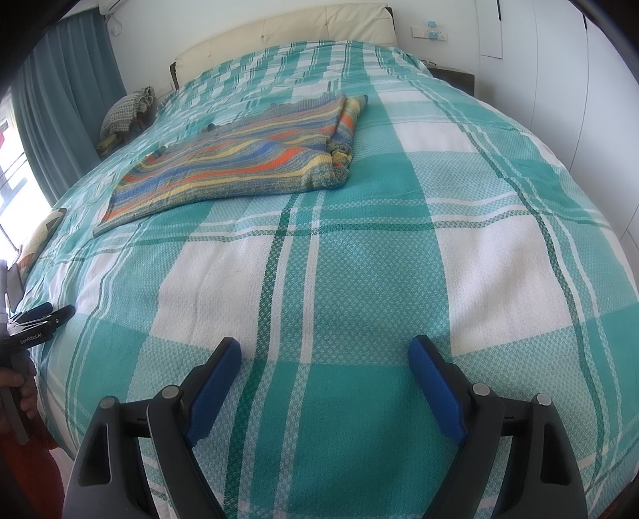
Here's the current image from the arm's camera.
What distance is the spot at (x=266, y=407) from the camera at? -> Estimated at 9 cm.
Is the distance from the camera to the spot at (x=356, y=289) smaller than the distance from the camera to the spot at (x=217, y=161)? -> yes
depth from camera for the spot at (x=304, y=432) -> Approximately 8 cm.
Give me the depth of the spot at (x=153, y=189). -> I'd say 25 cm.
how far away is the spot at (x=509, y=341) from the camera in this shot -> That's 8 cm.
